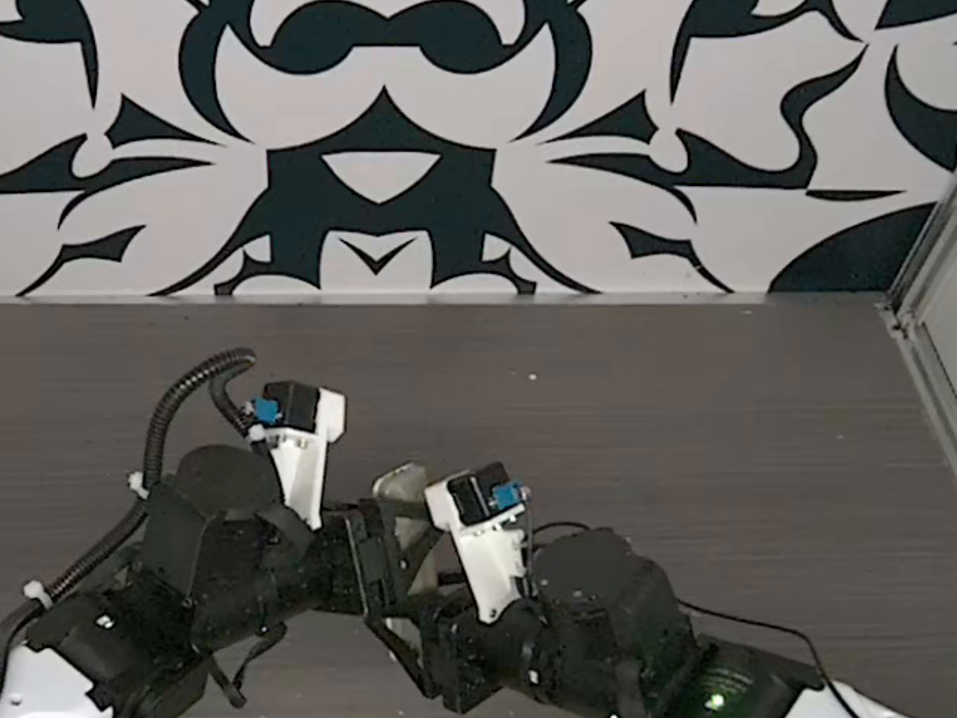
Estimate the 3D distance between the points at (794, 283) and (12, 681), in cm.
103.0
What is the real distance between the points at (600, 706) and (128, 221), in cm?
75.7
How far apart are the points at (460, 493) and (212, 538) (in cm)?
17.6
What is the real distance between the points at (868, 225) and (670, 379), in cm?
27.7
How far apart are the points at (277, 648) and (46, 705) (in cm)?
19.7
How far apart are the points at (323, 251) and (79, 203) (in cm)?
26.2
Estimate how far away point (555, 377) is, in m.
1.173
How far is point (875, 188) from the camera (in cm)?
117.4
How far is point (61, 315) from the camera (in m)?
1.228
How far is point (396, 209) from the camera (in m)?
1.182
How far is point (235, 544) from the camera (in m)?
0.602
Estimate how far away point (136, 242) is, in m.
1.213
